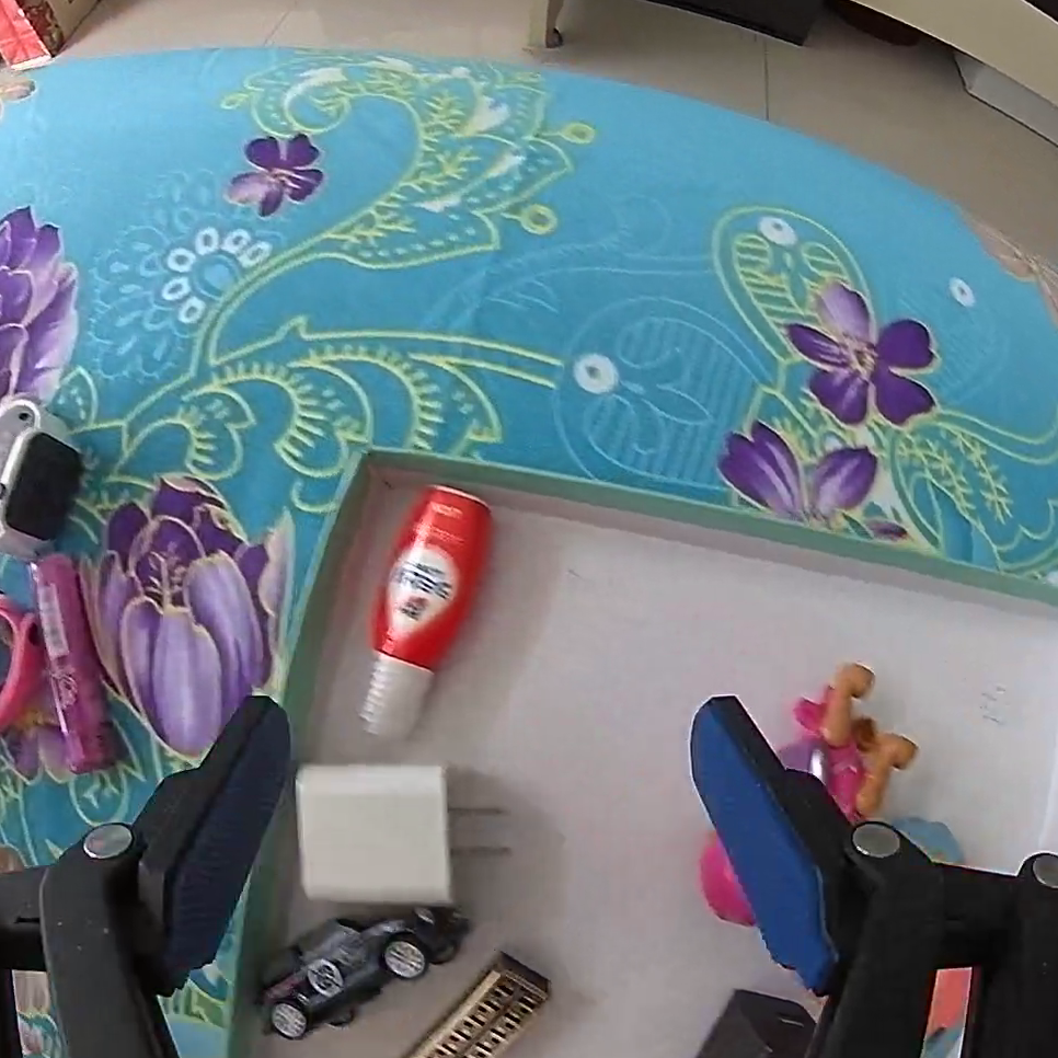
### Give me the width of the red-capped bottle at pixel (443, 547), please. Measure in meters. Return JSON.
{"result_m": 0.025}

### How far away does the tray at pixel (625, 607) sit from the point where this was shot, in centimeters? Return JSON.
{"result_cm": 20.7}

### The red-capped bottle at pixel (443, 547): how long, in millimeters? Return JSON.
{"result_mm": 75}

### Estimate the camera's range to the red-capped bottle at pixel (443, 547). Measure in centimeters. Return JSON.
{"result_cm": 19.3}

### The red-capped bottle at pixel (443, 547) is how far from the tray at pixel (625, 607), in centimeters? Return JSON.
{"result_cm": 6.1}

